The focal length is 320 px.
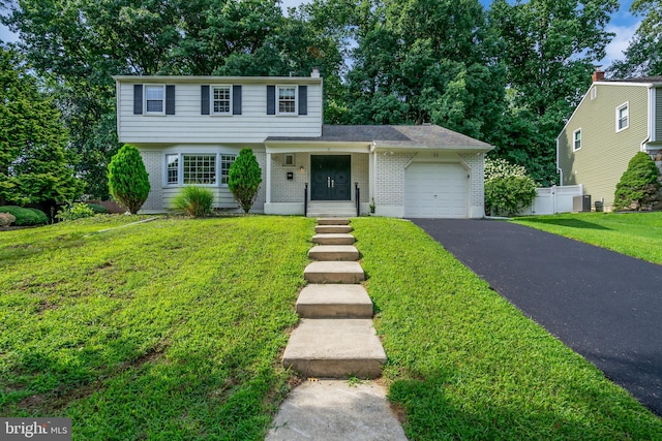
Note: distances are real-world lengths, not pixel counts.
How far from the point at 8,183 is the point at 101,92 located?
8378 mm

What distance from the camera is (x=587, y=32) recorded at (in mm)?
21109

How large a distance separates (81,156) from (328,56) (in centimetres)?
1533

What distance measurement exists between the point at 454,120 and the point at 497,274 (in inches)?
544

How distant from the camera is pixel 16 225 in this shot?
1070cm

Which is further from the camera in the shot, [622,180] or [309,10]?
[309,10]

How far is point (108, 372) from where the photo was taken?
2.43 m

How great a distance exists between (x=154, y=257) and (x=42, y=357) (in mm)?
2518

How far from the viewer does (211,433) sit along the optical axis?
1.86m

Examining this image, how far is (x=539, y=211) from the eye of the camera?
14156 millimetres

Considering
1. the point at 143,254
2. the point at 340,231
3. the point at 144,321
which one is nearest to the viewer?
the point at 144,321

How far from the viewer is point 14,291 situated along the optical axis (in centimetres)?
371

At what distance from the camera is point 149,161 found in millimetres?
12023

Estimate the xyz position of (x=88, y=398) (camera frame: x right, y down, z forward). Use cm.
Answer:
(-163, 120, 215)

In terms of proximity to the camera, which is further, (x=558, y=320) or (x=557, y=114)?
(x=557, y=114)

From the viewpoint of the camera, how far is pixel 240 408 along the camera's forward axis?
6.75 ft

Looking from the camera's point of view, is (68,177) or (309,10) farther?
(309,10)

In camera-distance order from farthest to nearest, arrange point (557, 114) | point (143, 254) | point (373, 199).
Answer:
point (557, 114) → point (373, 199) → point (143, 254)

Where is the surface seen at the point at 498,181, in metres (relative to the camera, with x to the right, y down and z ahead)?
(7.01, -1.65, 13.42)

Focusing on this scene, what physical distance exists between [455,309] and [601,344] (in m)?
1.24

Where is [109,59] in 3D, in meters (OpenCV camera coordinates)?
(-12.20, -8.87, 17.58)

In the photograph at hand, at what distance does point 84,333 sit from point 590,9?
29.9 m

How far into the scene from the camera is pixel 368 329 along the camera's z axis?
3072mm
